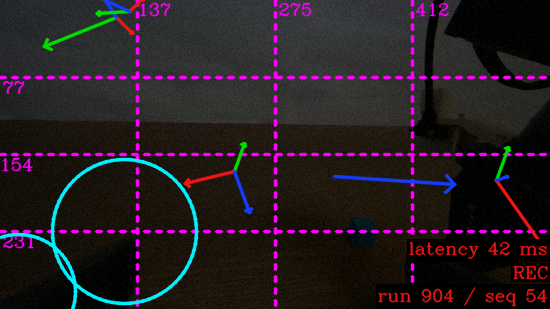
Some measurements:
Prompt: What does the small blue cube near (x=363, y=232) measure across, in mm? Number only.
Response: 39

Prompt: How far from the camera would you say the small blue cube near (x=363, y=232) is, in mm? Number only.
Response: 348

